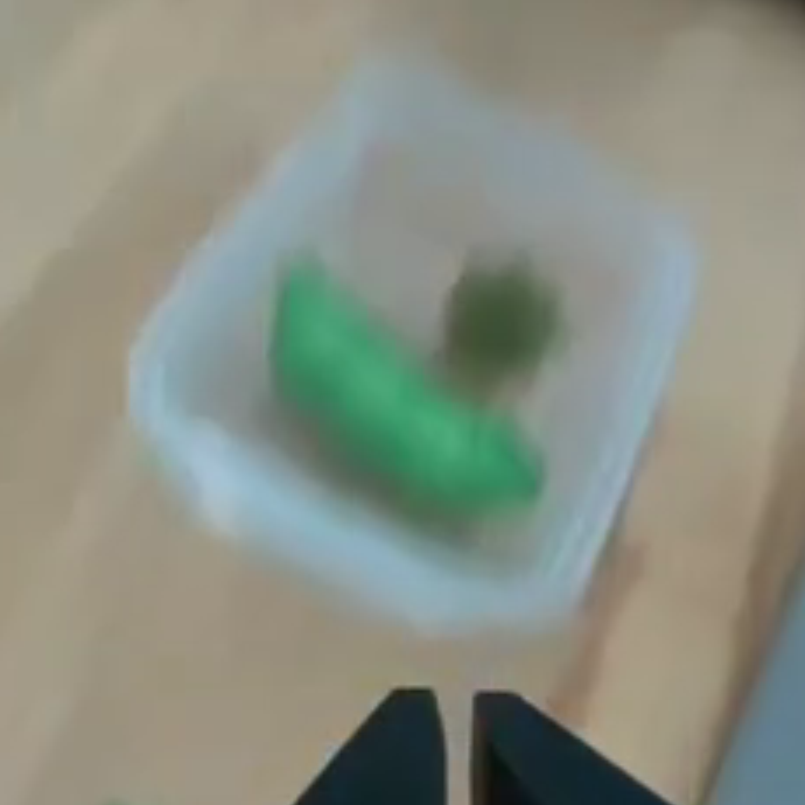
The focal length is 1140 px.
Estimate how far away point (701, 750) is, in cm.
32.8
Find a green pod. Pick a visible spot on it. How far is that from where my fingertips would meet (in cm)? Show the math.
Where the fingertips would meet: at (467, 751), depth ≈ 11.0 cm
Green pod: at (435, 449), depth ≈ 32.2 cm
Ahead = object depth - fingertip depth = 32.2 - 11.0 = 21.2 cm
Right of the fingertips ≈ 1.1 cm
Down from the fingertips ≈ -4.9 cm
Straight-line distance = √(ahead² + right² + down²) = √(21.2² + 1.1² + (-4.9)²) = 21.8 cm
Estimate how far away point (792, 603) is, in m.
0.353
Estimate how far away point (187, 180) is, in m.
0.388
